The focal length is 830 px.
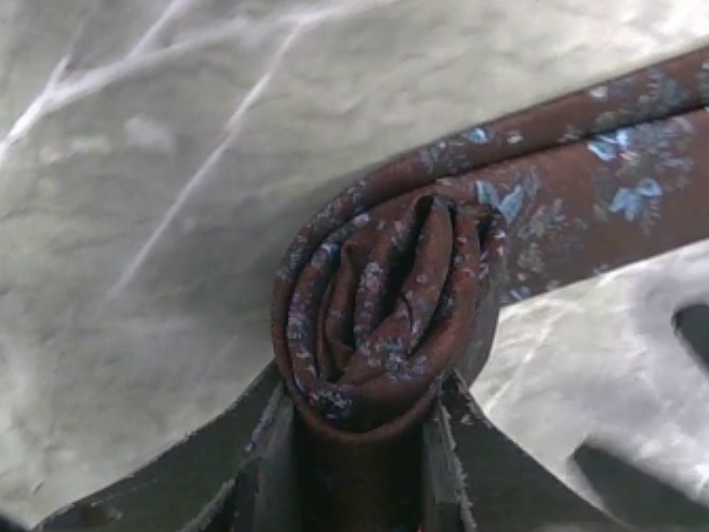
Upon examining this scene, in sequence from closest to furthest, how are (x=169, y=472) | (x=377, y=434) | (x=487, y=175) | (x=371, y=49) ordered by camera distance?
1. (x=169, y=472)
2. (x=377, y=434)
3. (x=371, y=49)
4. (x=487, y=175)

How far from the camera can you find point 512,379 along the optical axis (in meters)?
0.213

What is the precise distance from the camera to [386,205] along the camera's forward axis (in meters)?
0.162

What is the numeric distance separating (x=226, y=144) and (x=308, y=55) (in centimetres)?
2.2

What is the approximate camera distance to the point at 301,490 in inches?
5.16

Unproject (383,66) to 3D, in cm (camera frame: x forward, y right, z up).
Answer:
(15.6, 0.6, 3.8)

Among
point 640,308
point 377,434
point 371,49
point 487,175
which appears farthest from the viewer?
point 640,308

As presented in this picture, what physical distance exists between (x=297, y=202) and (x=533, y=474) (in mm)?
86

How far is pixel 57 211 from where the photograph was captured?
0.142 meters

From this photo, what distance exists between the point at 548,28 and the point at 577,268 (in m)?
0.060

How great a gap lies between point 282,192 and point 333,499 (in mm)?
58

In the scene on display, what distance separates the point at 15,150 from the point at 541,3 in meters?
0.103

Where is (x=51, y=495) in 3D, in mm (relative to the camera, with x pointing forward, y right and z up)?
(167, -60, -46)

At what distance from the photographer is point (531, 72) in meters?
0.171

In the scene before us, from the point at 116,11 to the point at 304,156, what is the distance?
0.043 m

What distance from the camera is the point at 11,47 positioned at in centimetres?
12.7

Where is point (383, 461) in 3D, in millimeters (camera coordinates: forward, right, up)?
(130, 5, -31)

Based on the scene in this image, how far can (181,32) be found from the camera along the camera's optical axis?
137 millimetres

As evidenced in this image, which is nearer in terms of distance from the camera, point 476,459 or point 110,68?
point 476,459

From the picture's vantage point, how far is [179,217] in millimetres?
152

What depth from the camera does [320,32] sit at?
0.484ft

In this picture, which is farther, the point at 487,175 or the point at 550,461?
the point at 550,461

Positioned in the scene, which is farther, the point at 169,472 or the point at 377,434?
the point at 377,434
